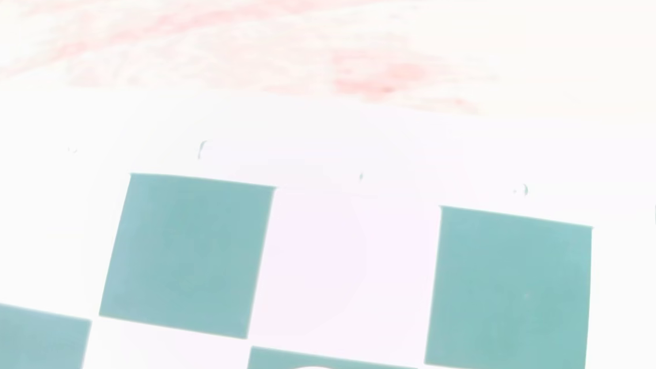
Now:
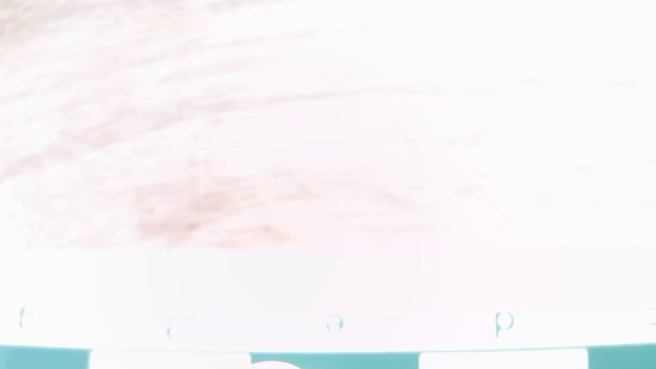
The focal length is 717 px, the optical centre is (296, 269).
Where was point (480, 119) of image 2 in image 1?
[638, 47]
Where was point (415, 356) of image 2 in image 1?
[588, 229]
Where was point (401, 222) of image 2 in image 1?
[576, 116]
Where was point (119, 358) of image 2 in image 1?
[304, 198]
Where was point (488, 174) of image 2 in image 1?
[645, 91]
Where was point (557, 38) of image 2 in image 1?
out of view
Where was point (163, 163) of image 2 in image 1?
[361, 33]
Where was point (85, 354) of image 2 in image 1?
[269, 191]
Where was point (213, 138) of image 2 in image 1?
[410, 20]
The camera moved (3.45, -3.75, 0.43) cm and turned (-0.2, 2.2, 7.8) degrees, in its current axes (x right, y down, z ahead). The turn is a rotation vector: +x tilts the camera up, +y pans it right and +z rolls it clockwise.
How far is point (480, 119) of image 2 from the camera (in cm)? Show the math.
Same point in image 1: (638, 47)
Lens distortion: too large to triangulate
Depth by eye ≈ 16.7 cm
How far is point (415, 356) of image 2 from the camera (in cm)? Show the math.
Same point in image 1: (588, 229)
Lens distortion: too large to triangulate
Depth by eye ≈ 15.4 cm
